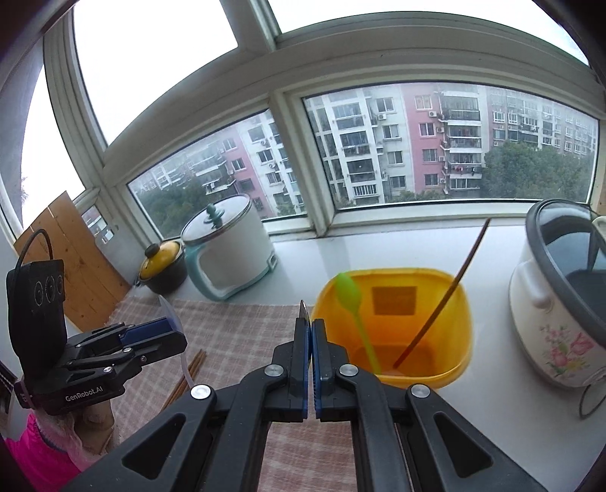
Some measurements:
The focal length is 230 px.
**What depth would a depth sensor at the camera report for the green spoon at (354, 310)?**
23.3 cm.

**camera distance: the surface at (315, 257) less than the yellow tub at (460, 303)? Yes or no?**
No.

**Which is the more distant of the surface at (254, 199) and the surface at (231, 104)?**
The surface at (254, 199).

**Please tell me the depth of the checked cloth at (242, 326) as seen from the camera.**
41.0 cm.

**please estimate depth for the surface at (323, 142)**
44.8 cm.

